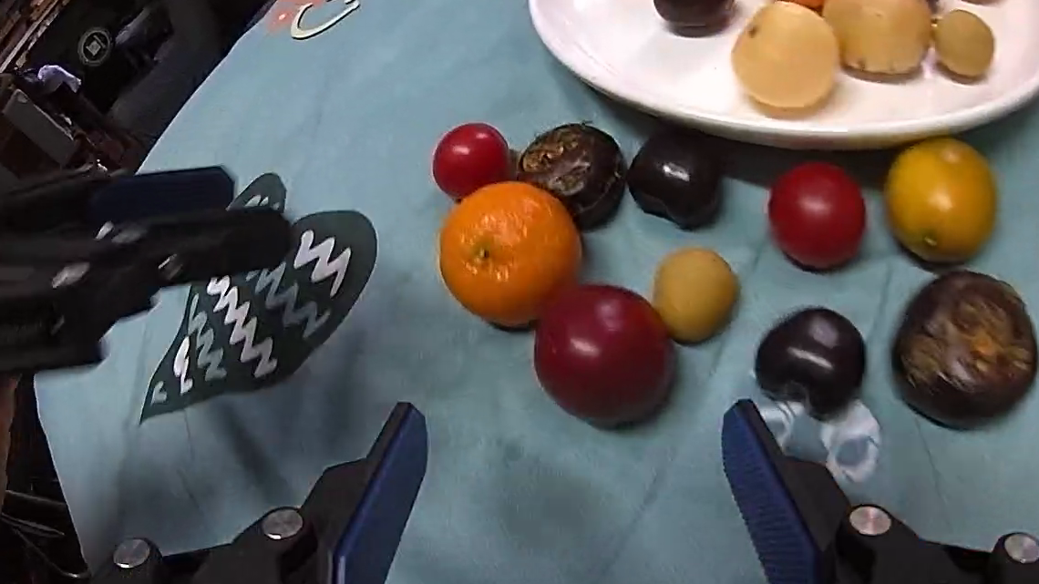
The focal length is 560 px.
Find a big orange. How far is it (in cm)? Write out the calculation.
Location: (506, 243)
Opposite edges: (457, 299), (558, 200)
Size in pixels = √((558 − 457)² + (299 − 200)²) = 141 px
Actual size ≈ 4.3 cm
Depth = focal length × actual size ÷ size in pixels = 560 × 4.3 ÷ 141 = 17.1 cm
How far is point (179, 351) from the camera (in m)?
0.237
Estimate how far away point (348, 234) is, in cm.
23.5
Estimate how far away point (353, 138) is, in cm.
26.9
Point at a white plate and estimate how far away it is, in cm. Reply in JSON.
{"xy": [592, 13], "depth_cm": 24.8}
